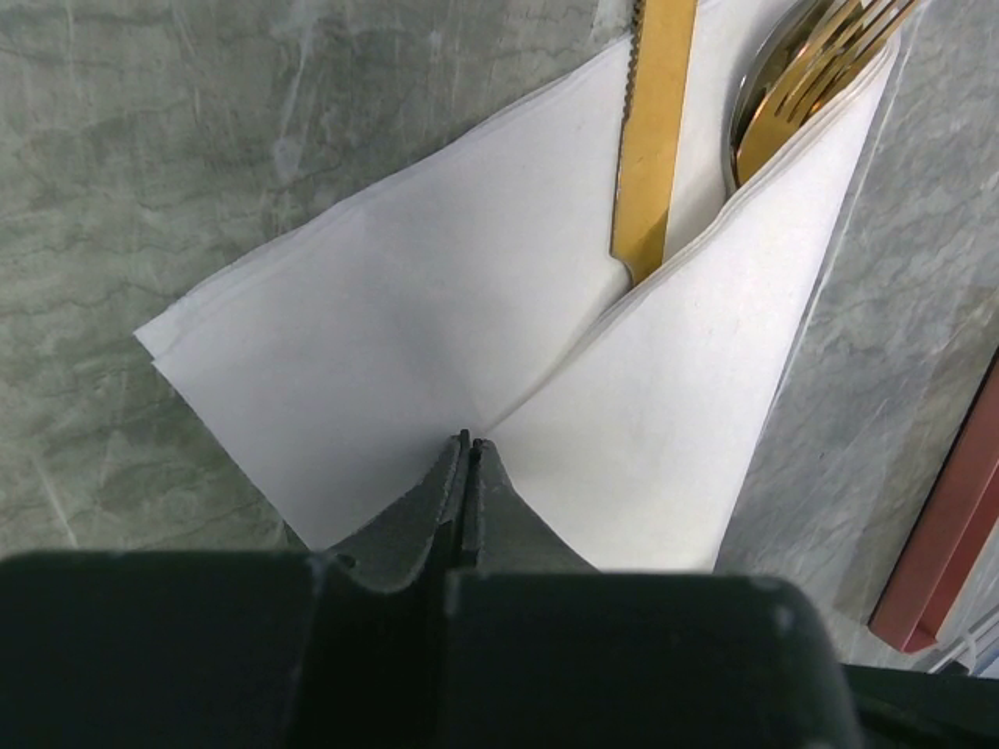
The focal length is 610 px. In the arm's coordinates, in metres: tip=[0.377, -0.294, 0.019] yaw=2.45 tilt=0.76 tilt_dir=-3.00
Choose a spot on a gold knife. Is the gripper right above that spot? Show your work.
Gold knife: pixel (664, 22)
Going straight down, the gripper lands at: (462, 442)
Gap right in the picture: about 0.049 m
Gap up in the picture: about 0.098 m
Picture right, in the arm's axes = (cos(yaw), sin(yaw)) = (cos(2.45), sin(2.45)) = (-0.770, 0.638)
Picture up, in the arm's axes = (-sin(yaw), cos(yaw)) = (-0.638, -0.770)
Move = gap right * picture right + gap up * picture up = 0.049 * (-0.770, 0.638) + 0.098 * (-0.638, -0.770) = (-0.100, -0.044) m
Goal = tip + move = (0.377, -0.294) + (-0.100, -0.044) = (0.277, -0.338) m
Distance to move = sqrt((-0.100)^2 + (-0.044)^2) = 0.109 m
Lined up (within 0.02 m)? 0.109 >= 0.02, so no
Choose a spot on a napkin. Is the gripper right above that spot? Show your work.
Napkin: pixel (453, 300)
Going straight down, the gripper lands at: (462, 442)
Gap right in the picture: about -0.004 m
Gap up in the picture: about 0.038 m
Picture right, in the arm's axes = (cos(yaw), sin(yaw)) = (cos(2.45), sin(2.45)) = (-0.770, 0.638)
Picture up, in the arm's axes = (-sin(yaw), cos(yaw)) = (-0.638, -0.770)
Move = gap right * picture right + gap up * picture up = -0.004 * (-0.770, 0.638) + 0.038 * (-0.638, -0.770) = (-0.021, -0.032) m
Goal = tip + move = (0.377, -0.294) + (-0.021, -0.032) = (0.356, -0.326) m
Distance to move = sqrt((-0.021)^2 + (-0.032)^2) = 0.038 m
Lined up (within 0.02 m)? 0.038 >= 0.02, so no
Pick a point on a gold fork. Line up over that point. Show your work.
Gold fork: pixel (859, 30)
Going straight down, the gripper lands at: (462, 442)
Gap right in the picture: about 0.105 m
Gap up in the picture: about 0.100 m
Picture right, in the arm's axes = (cos(yaw), sin(yaw)) = (cos(2.45), sin(2.45)) = (-0.770, 0.638)
Picture up, in the arm's axes = (-sin(yaw), cos(yaw)) = (-0.638, -0.770)
Move = gap right * picture right + gap up * picture up = 0.105 * (-0.770, 0.638) + 0.100 * (-0.638, -0.770) = (-0.145, -0.010) m
Goal = tip + move = (0.377, -0.294) + (-0.145, -0.010) = (0.232, -0.304) m
Distance to move = sqrt((-0.145)^2 + (-0.010)^2) = 0.145 m
Lined up before moving (within 0.02 m)? 0.145 >= 0.02, so no
